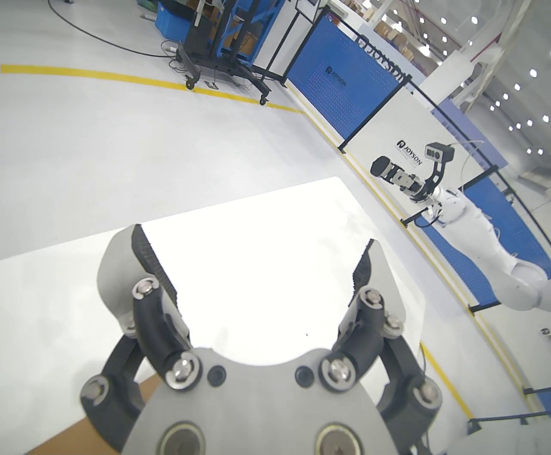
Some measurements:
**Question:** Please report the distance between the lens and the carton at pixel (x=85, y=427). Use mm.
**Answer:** 168 millimeters

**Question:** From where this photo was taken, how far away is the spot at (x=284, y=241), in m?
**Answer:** 0.474 meters

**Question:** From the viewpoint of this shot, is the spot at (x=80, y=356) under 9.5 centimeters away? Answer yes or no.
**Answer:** no

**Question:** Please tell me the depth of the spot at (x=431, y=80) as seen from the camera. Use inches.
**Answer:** 138.9 inches

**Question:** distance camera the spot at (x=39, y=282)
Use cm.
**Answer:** 20.2 centimeters

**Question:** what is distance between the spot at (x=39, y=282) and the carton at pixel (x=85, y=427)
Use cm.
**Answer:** 15.2 centimeters

